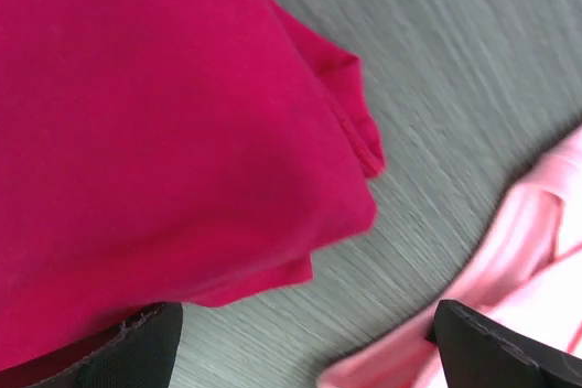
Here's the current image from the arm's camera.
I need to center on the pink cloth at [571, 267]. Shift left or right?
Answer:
right
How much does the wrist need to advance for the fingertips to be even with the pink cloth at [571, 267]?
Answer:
2.5 inches
